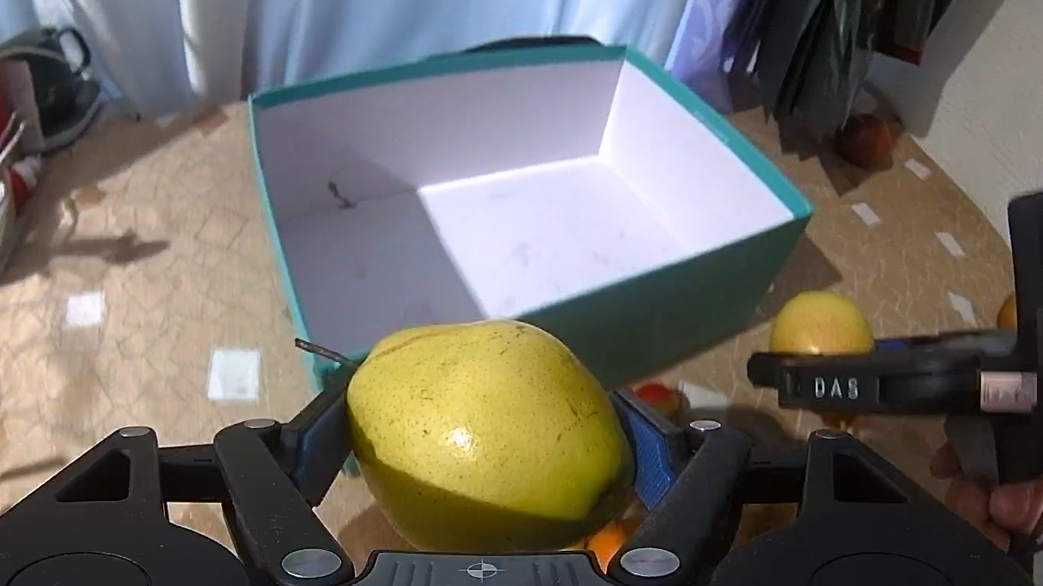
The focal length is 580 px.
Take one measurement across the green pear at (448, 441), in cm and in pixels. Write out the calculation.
True span ≈ 6.0 cm
Opposite edges: (353, 450), (622, 426)
Span in the image = √((622 − 353)² + (450 − 426)²) = 270 px
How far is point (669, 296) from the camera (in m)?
0.274
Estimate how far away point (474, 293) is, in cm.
37.2
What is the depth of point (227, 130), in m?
0.478
